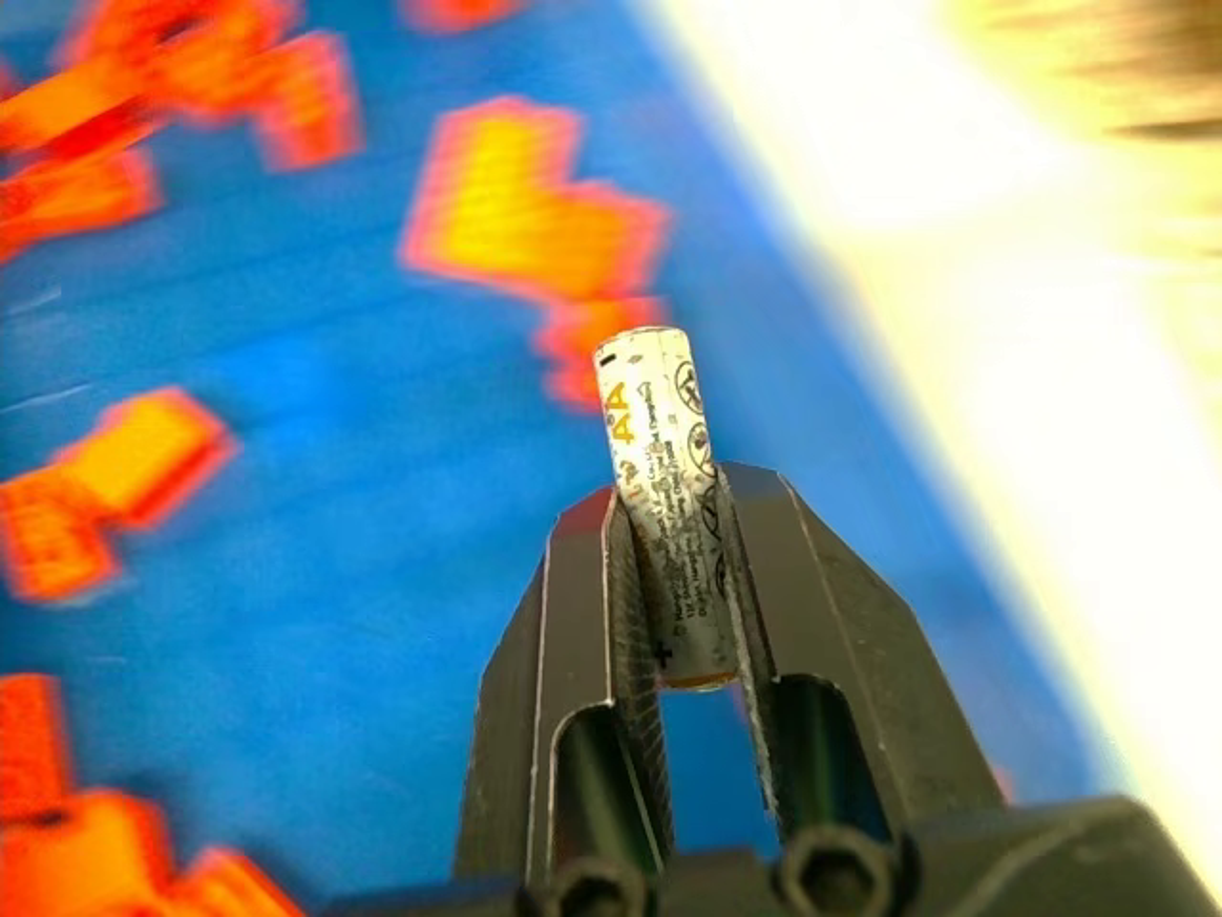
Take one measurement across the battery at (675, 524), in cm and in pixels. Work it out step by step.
True size ≈ 4.8 cm
Edge pixels: (638, 328), (707, 689)
Size in pixels = √((707 − 638)² + (689 − 328)²) = 368 px
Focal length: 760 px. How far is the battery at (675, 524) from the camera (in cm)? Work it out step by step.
Distance = focal length × true size ÷ size in pixels = 760 × 4.8 ÷ 368 = 9.9 cm
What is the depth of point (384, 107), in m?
0.245
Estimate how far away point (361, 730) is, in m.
0.185
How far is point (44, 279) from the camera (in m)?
0.209
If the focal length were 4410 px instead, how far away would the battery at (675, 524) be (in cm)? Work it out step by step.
Distance = focal length × true size ÷ size in pixels = 4410 × 4.8 ÷ 368 = 57.5 cm
